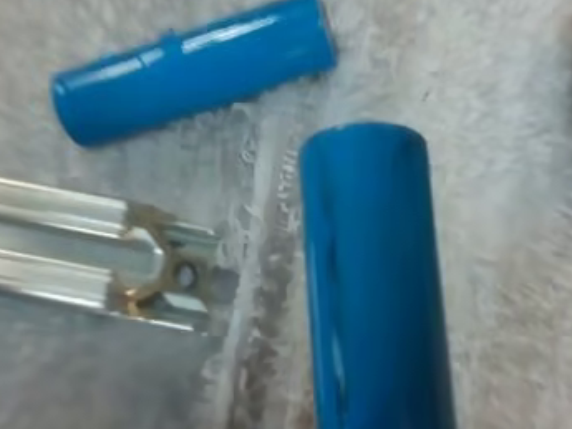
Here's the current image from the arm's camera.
| excess range of the point at x=191, y=358 relative to the blue cylinder at pixel x=372, y=390 | 136 mm |
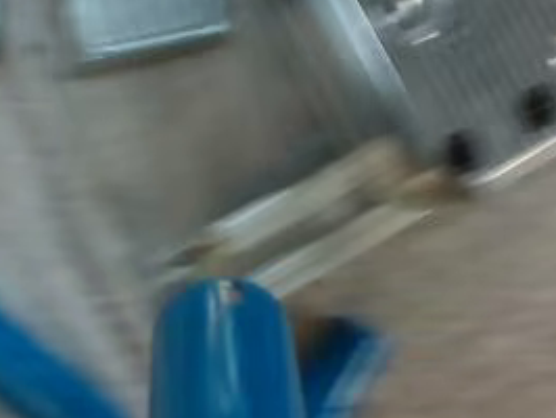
| excess range of the point at x=178, y=34 relative to the bright blue cylinder at pixel x=220, y=414 | 194 mm |
